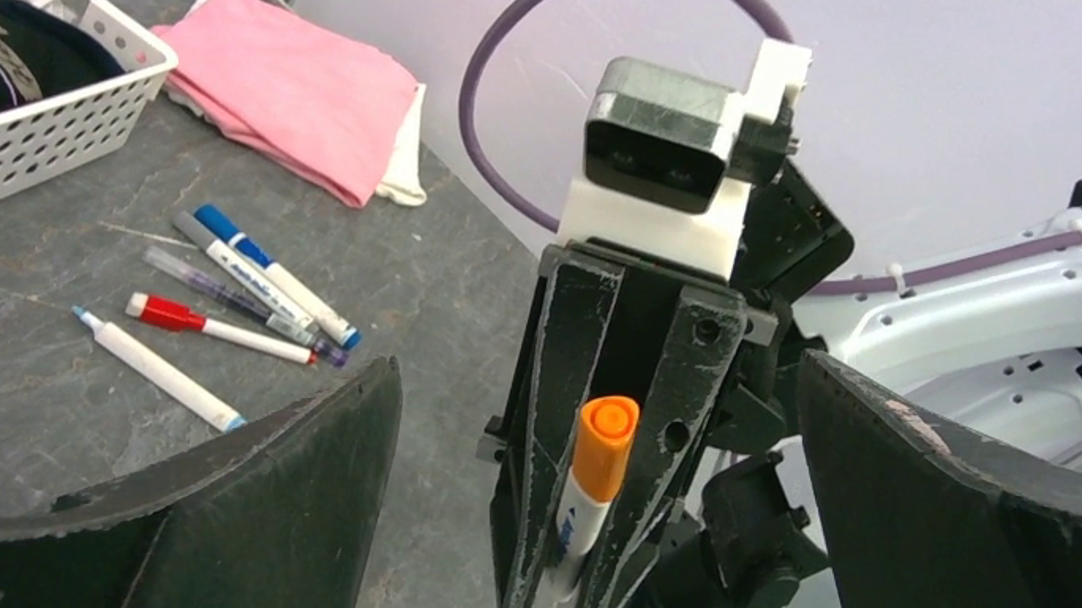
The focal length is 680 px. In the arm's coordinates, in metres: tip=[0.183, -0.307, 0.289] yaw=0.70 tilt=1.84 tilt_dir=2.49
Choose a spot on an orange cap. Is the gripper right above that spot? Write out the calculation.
Orange cap: at (607, 425)
Where the gripper would land: below the picture
Offset right in the picture ≈ 0.005 m
Offset up in the picture ≈ -0.012 m (measured parallel to the ground, though from here the point appears above the landing spot)
Picture right, in the arm's axes = (cos(yaw), sin(yaw)) = (cos(0.70), sin(0.70)) = (0.765, 0.644)
Picture up, in the arm's axes = (-sin(yaw), cos(yaw)) = (-0.644, 0.765)
Move = offset right × picture right + offset up × picture up = 0.005 × (0.765, 0.644) + (-0.012) × (-0.644, 0.765) = (0.012, -0.006) m
Goal = tip + move = (0.183, -0.307) + (0.012, -0.006) = (0.195, -0.313) m
Length of the move = √(0.012² + (-0.006)²) = 0.013 m
Lined up (within 0.02 m)? 0.013 < 0.02, so yes
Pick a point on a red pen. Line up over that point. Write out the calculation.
Red pen: at (169, 315)
Where the gripper would land: below the picture
Offset right in the picture ≈ -0.122 m
Offset up in the picture ≈ 0.219 m
Picture right, in the arm's axes = (cos(yaw), sin(yaw)) = (cos(0.70), sin(0.70)) = (0.765, 0.644)
Picture up, in the arm's axes = (-sin(yaw), cos(yaw)) = (-0.644, 0.765)
Move = offset right × picture right + offset up × picture up = -0.122 × (0.765, 0.644) + 0.219 × (-0.644, 0.765) = (-0.234, 0.089) m
Goal = tip + move = (0.183, -0.307) + (-0.234, 0.089) = (-0.051, -0.218) m
Length of the move = √((-0.234)² + 0.089²) = 0.250 m
Lined up before the move (within 0.02 m)? 0.250 ≥ 0.02, so no
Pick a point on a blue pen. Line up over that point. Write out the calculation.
Blue pen: at (212, 218)
Where the gripper would land: below the picture
Offset right in the picture ≈ -0.146 m
Offset up in the picture ≈ 0.315 m
Picture right, in the arm's axes = (cos(yaw), sin(yaw)) = (cos(0.70), sin(0.70)) = (0.765, 0.644)
Picture up, in the arm's axes = (-sin(yaw), cos(yaw)) = (-0.644, 0.765)
Move = offset right × picture right + offset up × picture up = -0.146 × (0.765, 0.644) + 0.315 × (-0.644, 0.765) = (-0.315, 0.147) m
Goal = tip + move = (0.183, -0.307) + (-0.315, 0.147) = (-0.132, -0.160) m
Length of the move = √((-0.315)² + 0.147²) = 0.348 m
Lined up before the move (within 0.02 m)? 0.348 ≥ 0.02, so no
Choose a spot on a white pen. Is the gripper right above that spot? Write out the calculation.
White pen: at (229, 259)
Where the gripper would land: below the picture
Offset right in the picture ≈ -0.120 m
Offset up in the picture ≈ 0.291 m
Picture right, in the arm's axes = (cos(yaw), sin(yaw)) = (cos(0.70), sin(0.70)) = (0.765, 0.644)
Picture up, in the arm's axes = (-sin(yaw), cos(yaw)) = (-0.644, 0.765)
Move = offset right × picture right + offset up × picture up = -0.120 × (0.765, 0.644) + 0.291 × (-0.644, 0.765) = (-0.279, 0.145) m
Goal = tip + move = (0.183, -0.307) + (-0.279, 0.145) = (-0.096, -0.162) m
Length of the move = √((-0.279)² + 0.145²) = 0.314 m
Lined up (within 0.02 m)? 0.314 ≥ 0.02, so no
